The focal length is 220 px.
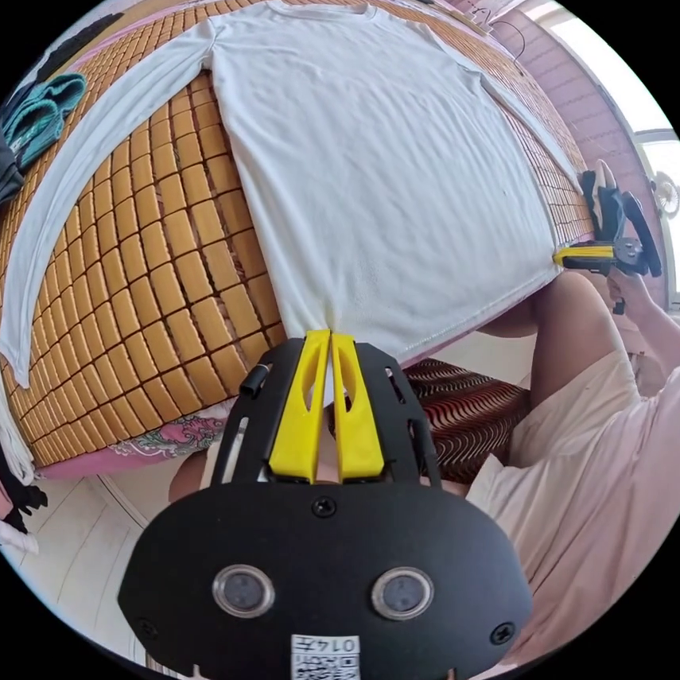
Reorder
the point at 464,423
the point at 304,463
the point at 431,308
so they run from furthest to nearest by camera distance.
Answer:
the point at 464,423 → the point at 431,308 → the point at 304,463

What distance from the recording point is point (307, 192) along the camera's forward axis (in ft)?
0.571

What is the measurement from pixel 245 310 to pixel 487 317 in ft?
0.930

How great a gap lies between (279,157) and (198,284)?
138mm

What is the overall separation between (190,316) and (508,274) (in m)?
0.383

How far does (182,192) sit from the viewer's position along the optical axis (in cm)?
14.4

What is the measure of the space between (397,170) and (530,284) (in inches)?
11.00

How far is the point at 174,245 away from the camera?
0.494 feet

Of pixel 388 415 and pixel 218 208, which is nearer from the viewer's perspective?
pixel 388 415

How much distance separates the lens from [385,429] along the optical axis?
0.239 ft

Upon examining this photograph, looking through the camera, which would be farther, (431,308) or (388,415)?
(431,308)

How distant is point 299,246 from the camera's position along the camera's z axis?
0.585ft

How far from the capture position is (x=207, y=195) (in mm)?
153

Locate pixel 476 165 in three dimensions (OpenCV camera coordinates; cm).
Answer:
(19.8, -24.5, 22.3)

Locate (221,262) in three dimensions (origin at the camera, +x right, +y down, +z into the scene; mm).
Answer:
(-100, -65, 166)

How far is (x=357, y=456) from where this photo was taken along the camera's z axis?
6.5cm

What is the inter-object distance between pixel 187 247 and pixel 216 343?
88 mm

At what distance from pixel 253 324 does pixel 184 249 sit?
0.092 metres

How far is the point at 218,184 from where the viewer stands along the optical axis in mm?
154

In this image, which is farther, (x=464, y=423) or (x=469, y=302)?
(x=464, y=423)

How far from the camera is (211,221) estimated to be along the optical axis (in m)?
0.158

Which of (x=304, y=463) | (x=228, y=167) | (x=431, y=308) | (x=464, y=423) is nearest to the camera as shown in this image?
(x=304, y=463)

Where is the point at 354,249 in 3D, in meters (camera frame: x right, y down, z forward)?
(0.013, -0.082, 0.192)
